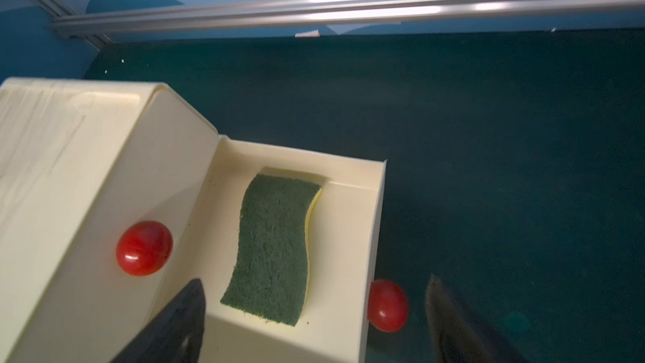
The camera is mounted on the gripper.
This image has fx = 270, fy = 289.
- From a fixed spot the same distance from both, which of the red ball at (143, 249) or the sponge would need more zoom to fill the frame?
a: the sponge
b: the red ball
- b: the red ball
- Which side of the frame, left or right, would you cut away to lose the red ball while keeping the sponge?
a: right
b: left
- b: left
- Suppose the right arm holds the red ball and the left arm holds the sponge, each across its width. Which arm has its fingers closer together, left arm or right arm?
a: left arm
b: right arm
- b: right arm
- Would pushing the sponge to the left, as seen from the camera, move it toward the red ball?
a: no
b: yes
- b: yes
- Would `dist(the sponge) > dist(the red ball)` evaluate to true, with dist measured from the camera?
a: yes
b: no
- a: yes
